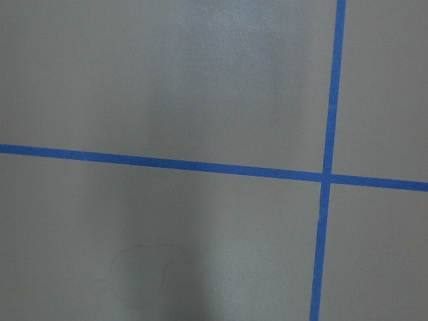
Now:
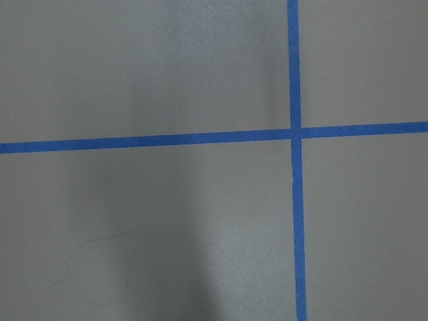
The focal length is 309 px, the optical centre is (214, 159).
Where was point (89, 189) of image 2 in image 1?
[141, 201]
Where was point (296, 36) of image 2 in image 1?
[336, 97]
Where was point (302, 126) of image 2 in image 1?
[332, 172]
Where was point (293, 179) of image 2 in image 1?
[319, 217]
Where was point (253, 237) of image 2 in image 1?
[278, 263]
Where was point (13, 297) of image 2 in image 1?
[55, 289]
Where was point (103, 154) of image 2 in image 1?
[158, 172]
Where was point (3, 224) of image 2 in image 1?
[60, 221]
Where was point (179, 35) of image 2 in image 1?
[238, 83]
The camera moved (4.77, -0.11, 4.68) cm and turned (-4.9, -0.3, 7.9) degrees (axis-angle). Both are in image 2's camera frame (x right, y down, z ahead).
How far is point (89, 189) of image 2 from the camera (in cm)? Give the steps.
Same point in image 1: (141, 201)
Lens distortion: small
Without the rotation = (141, 201) rotated by (4.9, 0.3, -7.9) degrees = (148, 184)
Disparity in x = 148 - 89 = 59 px
Pixels from centre = 148 - 214 = -66 px
Depth = (focal length · move right - pixels from centre · move ahead) / disparity = (309 · 4.77 - (-66) · 4.68) / 59 = (1473.93 - (-308.88)) / 59 = 1782.81 / 59 = 30.2 cm
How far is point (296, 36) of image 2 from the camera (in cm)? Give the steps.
Same point in image 1: (336, 97)
Lens distortion: small
Without the rotation = (336, 97) rotated by (4.9, 0.3, -7.9) degrees = (329, 52)
Disparity in x = 329 - 296 = 33 px
Pixels from centre = 329 - 214 = 115 px
Depth = (focal length · move right - pixels from centre · move ahead) / disparity = (309 · 4.77 - 115 · 4.68) / 33 = (1473.93 - 538.2) / 33 = 935.73 / 33 = 28.4 cm
